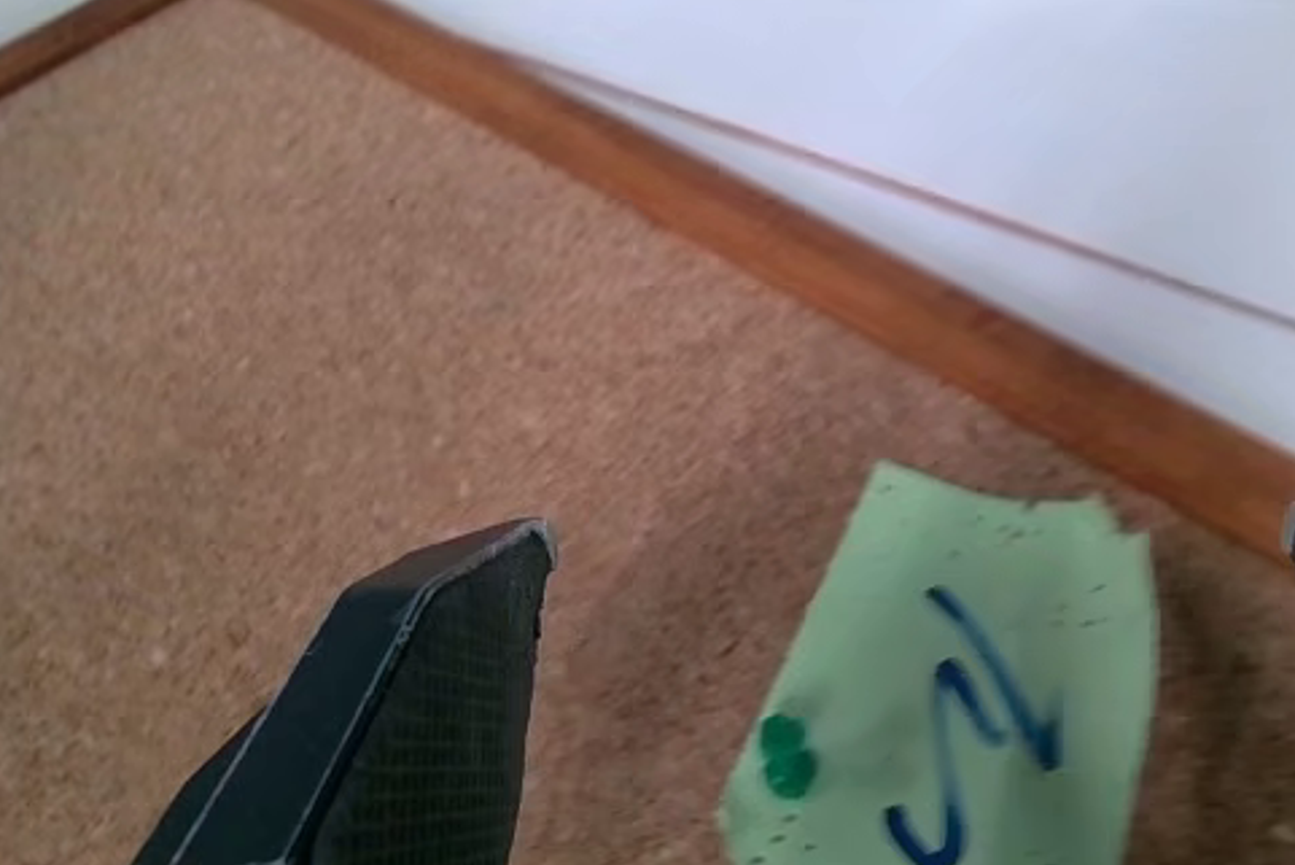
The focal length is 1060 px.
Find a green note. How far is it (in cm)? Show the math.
Position in the image: (957, 774)
Edges: (754, 730), (1129, 817)
Size in the image = √((1129 - 754)² + (817 - 730)²) = 385 px
True size ≈ 5.1 cm
Depth = focal length · true size / size in the image = 1060 · 5.1 / 385 = 14.0 cm
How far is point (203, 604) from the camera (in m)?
0.170
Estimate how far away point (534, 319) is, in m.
0.201
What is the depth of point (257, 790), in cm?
6.2
